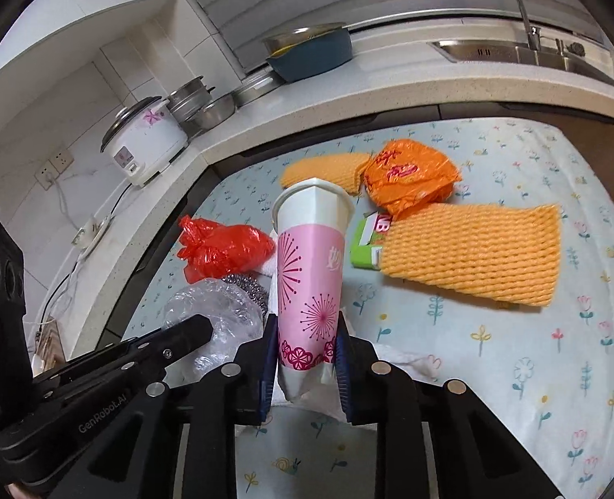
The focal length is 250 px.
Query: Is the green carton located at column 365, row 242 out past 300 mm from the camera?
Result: No.
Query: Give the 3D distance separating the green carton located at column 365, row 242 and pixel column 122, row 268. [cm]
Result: Just about 41.4 cm.
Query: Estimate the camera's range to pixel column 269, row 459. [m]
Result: Somewhere near 0.135 m.
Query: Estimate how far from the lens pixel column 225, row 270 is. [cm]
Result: Maybe 23.6 cm.
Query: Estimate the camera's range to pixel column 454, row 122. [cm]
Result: I'd estimate 30.0 cm.
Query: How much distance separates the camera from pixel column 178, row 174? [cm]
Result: It's roughly 49.7 cm from the lens.
